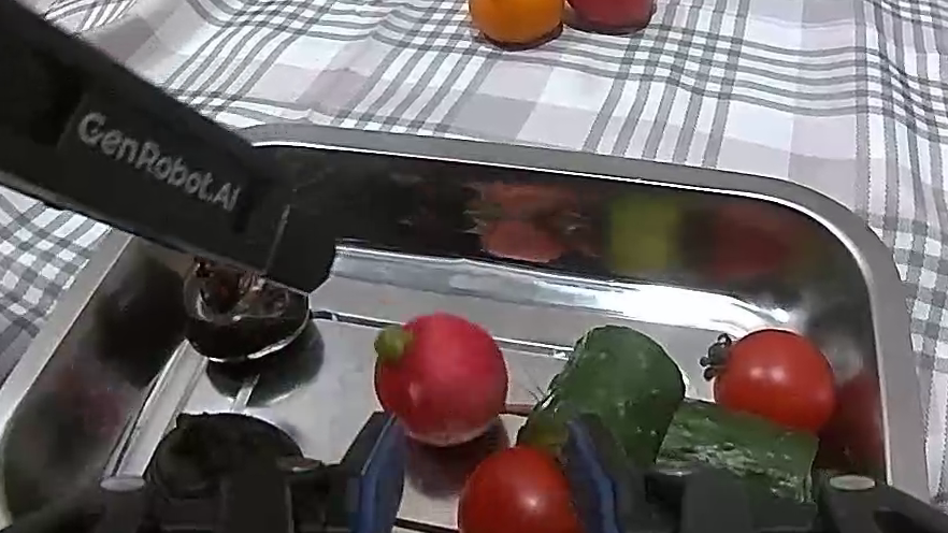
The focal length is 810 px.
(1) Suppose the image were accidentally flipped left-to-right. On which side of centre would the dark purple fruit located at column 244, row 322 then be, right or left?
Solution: right
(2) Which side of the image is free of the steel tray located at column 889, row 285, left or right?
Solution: left
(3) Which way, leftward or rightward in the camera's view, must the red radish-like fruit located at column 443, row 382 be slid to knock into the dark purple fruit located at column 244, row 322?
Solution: leftward
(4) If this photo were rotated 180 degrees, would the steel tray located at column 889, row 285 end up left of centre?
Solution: yes
